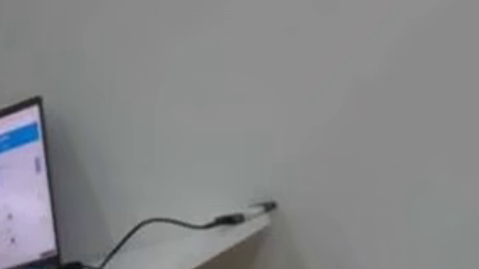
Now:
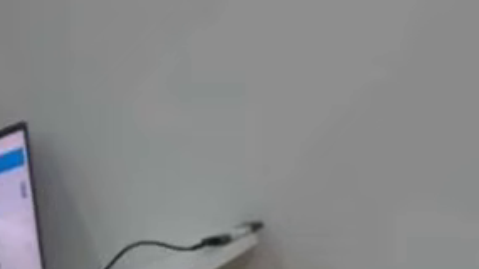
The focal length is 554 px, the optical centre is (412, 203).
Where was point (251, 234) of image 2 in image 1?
[264, 214]
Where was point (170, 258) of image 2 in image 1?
[183, 235]
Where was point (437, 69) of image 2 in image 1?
[457, 49]
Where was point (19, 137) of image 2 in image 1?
[34, 111]
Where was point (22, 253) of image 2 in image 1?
[36, 227]
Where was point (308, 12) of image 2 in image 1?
out of view
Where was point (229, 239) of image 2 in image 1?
[242, 218]
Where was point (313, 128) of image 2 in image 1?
[329, 107]
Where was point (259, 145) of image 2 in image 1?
[274, 124]
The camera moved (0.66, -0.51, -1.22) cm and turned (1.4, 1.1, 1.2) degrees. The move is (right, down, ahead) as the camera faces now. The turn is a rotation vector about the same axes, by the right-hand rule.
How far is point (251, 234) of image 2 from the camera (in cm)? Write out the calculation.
In image 1: (264, 214)
Lens distortion: small
Corrected for the turn = (264, 214) rotated by (-1.4, -1.1, -1.2) degrees = (253, 231)
Shift in y = 231 - 234 = -3 px, too small to triangulate
Depth: about 72.6 cm
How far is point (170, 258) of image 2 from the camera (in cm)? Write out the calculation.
In image 1: (183, 235)
Lens distortion: small
Corrected for the turn = (183, 235) rotated by (-1.4, -1.1, -1.2) degrees = (171, 254)
Shift in y = 254 - 258 = -4 px, too small to triangulate
Depth: about 73.4 cm
